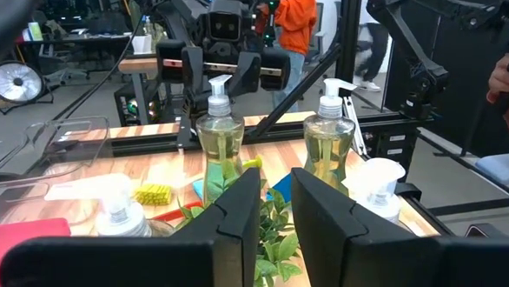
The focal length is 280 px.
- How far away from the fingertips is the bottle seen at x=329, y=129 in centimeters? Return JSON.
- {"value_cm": 24.8}
